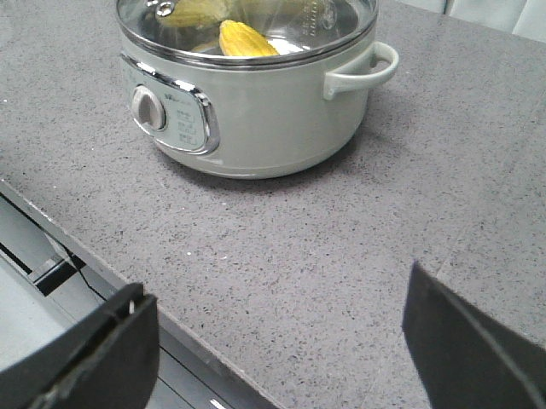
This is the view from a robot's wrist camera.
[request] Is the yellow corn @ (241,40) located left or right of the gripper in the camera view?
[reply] left
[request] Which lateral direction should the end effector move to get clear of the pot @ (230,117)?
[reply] right
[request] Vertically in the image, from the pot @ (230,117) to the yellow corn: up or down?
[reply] up
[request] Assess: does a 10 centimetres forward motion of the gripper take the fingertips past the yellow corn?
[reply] no
